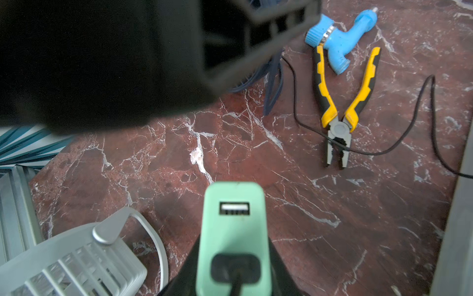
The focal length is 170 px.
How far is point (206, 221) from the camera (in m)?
0.07
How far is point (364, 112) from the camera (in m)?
0.22
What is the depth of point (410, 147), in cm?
19.1
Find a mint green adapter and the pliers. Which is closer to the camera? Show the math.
Mint green adapter: pixel (234, 248), depth ~ 6.1 cm
Pliers: pixel (340, 128), depth ~ 20.1 cm
Depths: 6.1 < 20.1
Answer: mint green adapter
